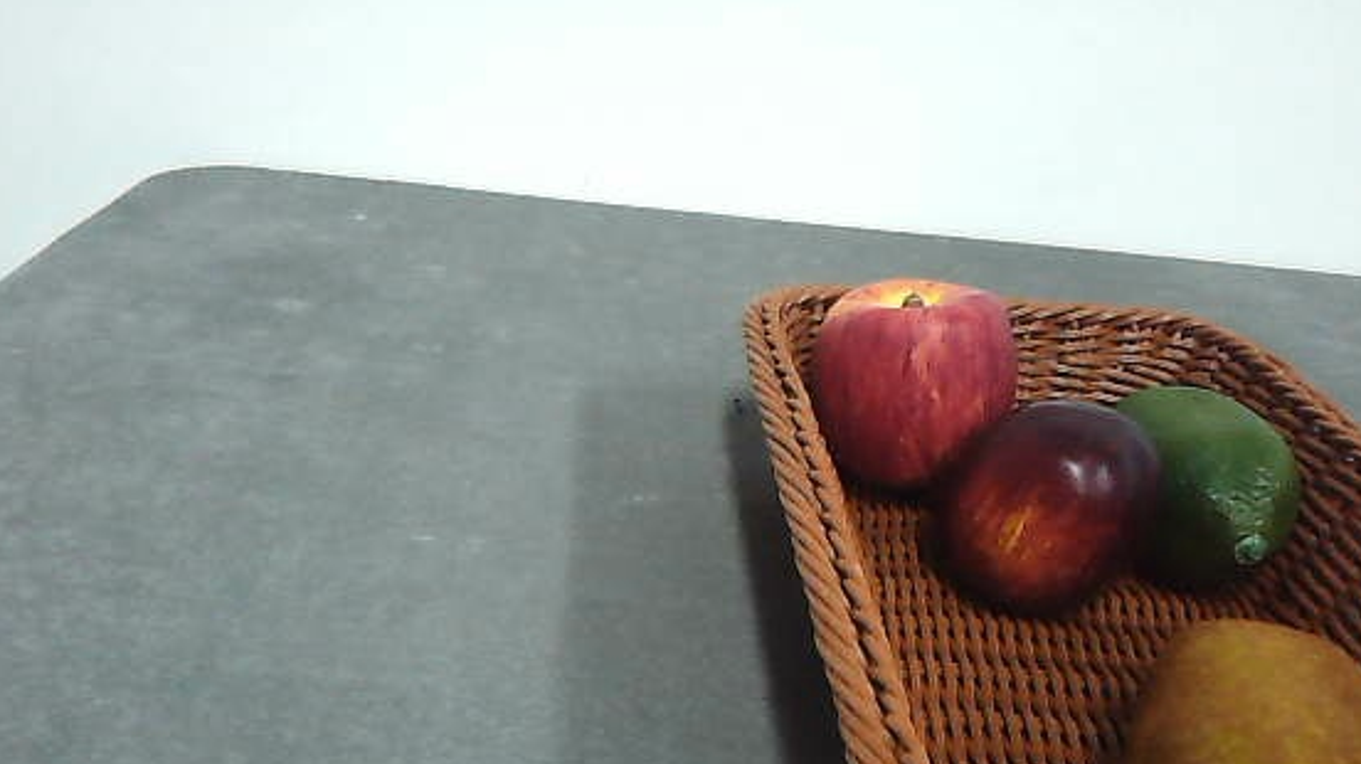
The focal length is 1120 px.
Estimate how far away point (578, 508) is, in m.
0.393
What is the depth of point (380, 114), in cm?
67.2
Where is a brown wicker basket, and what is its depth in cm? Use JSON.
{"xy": [980, 718], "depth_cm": 30.3}
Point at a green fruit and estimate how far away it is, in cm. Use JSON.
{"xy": [1226, 513], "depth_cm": 33.6}
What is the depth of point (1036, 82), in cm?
66.5
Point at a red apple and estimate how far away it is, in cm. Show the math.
Position in the image: (913, 356)
Endpoints: (914, 279), (914, 486)
Apparent size = 486 - 279 = 207 px
Real size ~ 7.3 cm
Distance = focal length * real size / apparent size = 1120 * 7.3 / 207 = 39.5 cm
